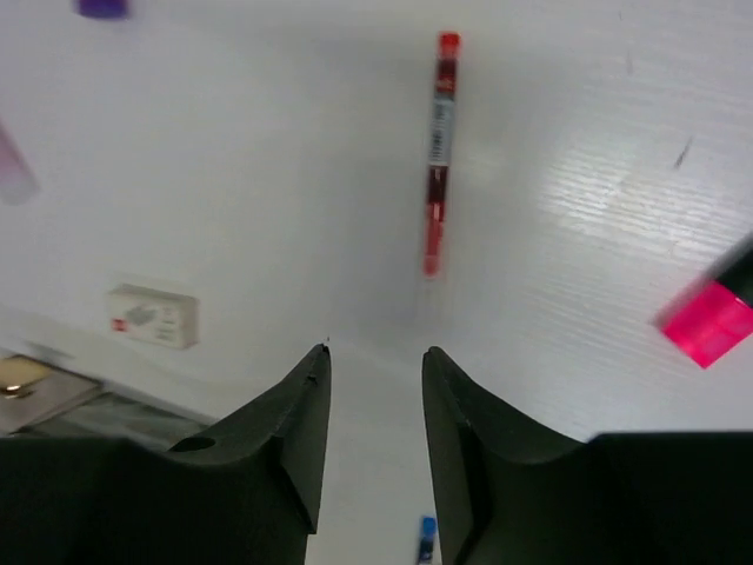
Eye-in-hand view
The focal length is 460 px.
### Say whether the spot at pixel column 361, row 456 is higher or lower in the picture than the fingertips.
Lower

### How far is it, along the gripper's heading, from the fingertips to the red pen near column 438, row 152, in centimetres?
~11.6 centimetres

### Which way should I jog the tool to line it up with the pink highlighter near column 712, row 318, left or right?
Right

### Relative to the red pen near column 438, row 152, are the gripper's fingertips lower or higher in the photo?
Lower

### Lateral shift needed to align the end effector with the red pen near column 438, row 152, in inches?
Right: 1.2 inches

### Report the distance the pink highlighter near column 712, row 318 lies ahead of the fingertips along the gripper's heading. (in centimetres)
~4.2 centimetres

